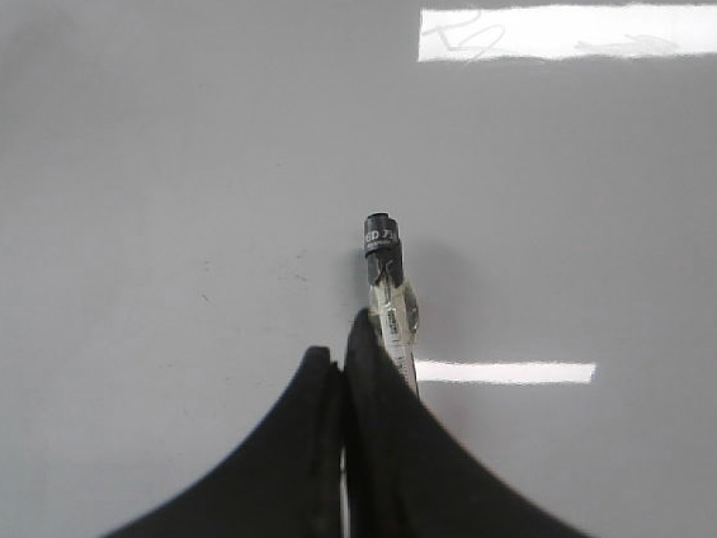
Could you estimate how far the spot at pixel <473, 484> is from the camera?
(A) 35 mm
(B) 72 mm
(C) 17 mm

B

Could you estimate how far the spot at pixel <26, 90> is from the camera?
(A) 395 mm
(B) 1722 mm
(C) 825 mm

A

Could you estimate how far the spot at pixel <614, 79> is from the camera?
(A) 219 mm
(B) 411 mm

B

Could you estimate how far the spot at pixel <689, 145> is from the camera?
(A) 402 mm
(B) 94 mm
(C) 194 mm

A

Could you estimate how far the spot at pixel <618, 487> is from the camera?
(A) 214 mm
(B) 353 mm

B

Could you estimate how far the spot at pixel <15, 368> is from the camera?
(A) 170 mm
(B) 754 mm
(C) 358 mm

C

